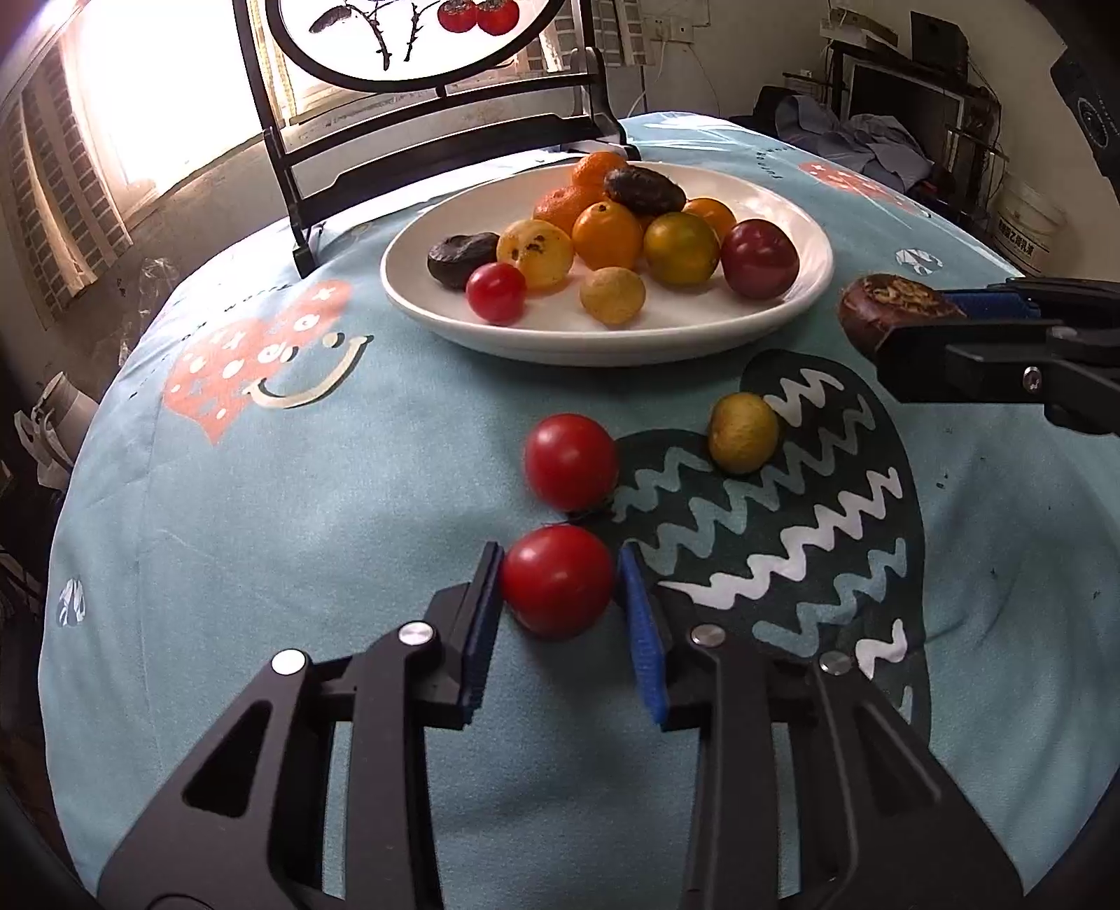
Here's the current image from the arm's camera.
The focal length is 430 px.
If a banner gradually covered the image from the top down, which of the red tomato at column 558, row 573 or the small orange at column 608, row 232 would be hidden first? the small orange
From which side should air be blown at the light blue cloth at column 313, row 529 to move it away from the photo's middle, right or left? right
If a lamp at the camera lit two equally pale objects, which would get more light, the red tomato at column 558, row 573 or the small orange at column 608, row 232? the red tomato
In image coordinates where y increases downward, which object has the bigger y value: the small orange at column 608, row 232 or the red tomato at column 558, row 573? the red tomato
